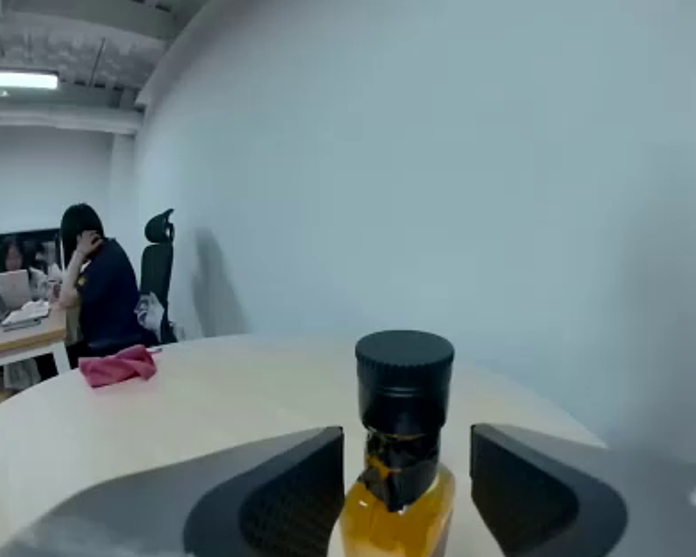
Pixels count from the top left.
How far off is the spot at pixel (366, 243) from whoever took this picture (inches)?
Depth: 30.9 inches.
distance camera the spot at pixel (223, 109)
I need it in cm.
About 122.3 centimetres.
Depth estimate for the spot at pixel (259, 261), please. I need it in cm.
Roughly 111.8 centimetres from the viewpoint.
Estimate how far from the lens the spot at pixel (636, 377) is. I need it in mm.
Maybe 377 millimetres.
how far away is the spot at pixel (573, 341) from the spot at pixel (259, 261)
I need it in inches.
About 43.6 inches apart.
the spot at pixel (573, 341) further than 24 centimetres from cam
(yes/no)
yes
